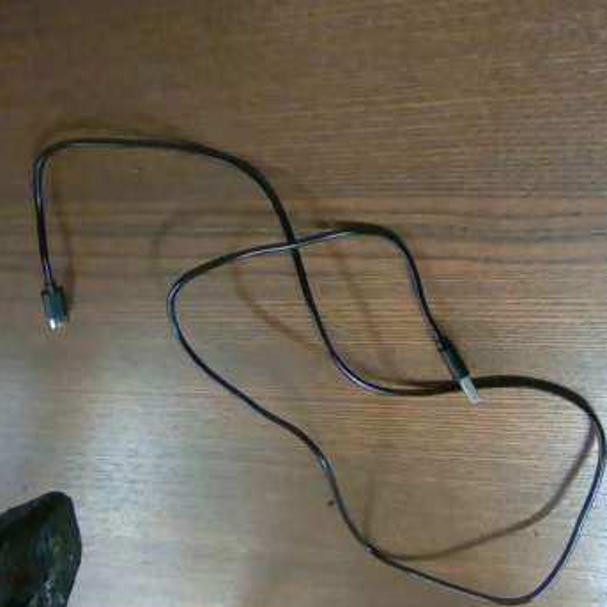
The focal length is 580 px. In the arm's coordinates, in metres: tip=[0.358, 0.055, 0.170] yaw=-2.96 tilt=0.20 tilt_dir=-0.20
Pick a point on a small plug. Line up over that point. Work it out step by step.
Small plug: pixel (55, 307)
Going straight down, the gripper lands at: (435, 259)
Offset right in the picture: about -0.202 m
Offset up in the picture: about -0.037 m
Picture right, in the arm's axes = (cos(yaw), sin(yaw)) = (cos(-2.96), sin(-2.96)) = (-0.984, -0.181)
Picture up, in the arm's axes = (-sin(yaw), cos(yaw)) = (0.181, -0.984)
Move = offset right * picture right + offset up * picture up = -0.202 * (-0.984, -0.181) + (-0.037) * (0.181, -0.984) = (0.192, 0.073) m
New position = tip + move = (0.358, 0.055) + (0.192, 0.073) = (0.550, 0.128) m
Distance to move = sqrt(0.192^2 + 0.073^2) = 0.205 m
Lined up to begin with (within 0.02 m)? 0.205 >= 0.02, so no
